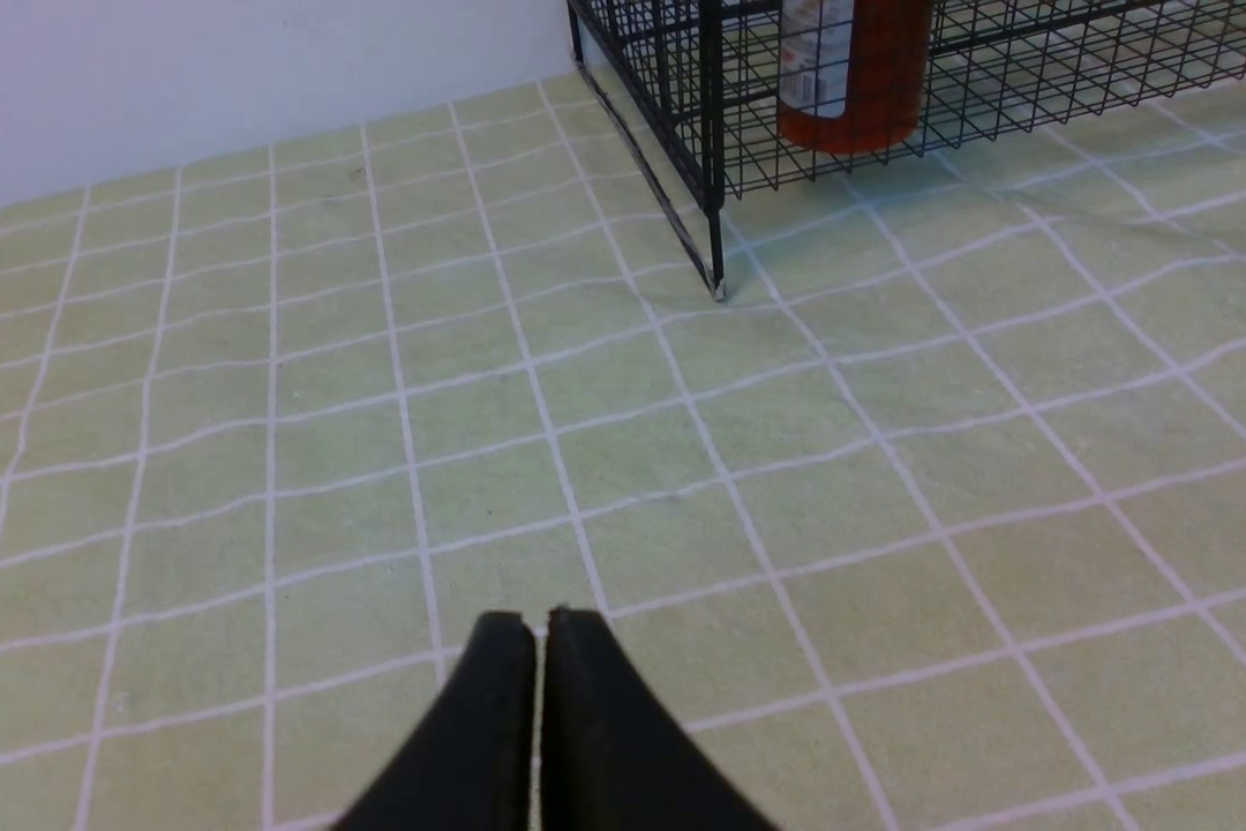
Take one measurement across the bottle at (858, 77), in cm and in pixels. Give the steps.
Real size ≈ 4.9 cm
Edges: (780, 77), (924, 77)
Apparent size = 924 - 780 = 144 px
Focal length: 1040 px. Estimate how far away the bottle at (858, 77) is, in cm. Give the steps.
Depth = focal length × real size / apparent size = 1040 × 4.9 / 144 = 35.4 cm
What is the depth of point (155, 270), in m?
0.471
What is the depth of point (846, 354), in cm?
35.4
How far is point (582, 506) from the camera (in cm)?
32.2
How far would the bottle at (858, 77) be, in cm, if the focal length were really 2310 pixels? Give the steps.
Depth = focal length × real size / apparent size = 2310 × 4.9 / 144 = 78.6 cm
